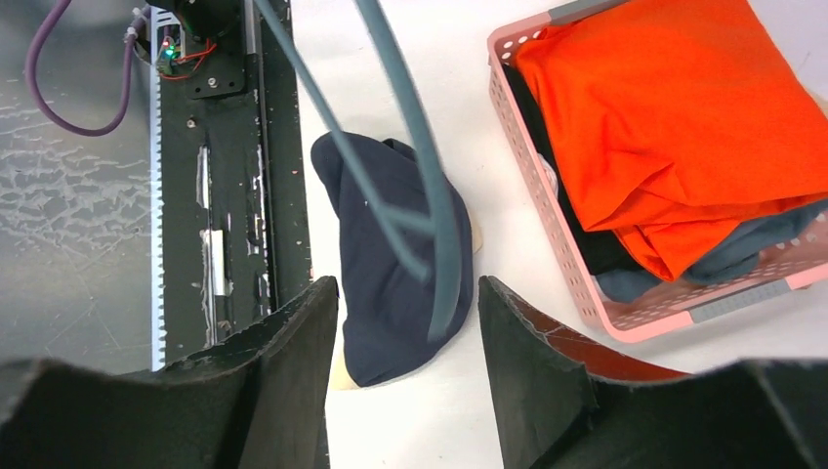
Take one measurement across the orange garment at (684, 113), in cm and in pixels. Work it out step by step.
Real span ~ 19.2 cm
Opposite edges: (562, 179), (783, 60)
Apparent span = sqrt((783 - 562)**2 + (179 - 60)**2) = 251 px
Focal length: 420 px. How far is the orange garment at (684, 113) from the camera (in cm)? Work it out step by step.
Distance from the camera = focal length * real span / apparent span = 420 * 19.2 / 251 = 32.1 cm
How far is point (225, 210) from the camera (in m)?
0.456
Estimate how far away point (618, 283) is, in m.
0.373
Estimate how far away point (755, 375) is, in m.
0.034
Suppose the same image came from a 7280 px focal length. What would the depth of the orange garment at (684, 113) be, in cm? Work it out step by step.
Distance from the camera = focal length * real span / apparent span = 7280 * 19.2 / 251 = 556.9 cm
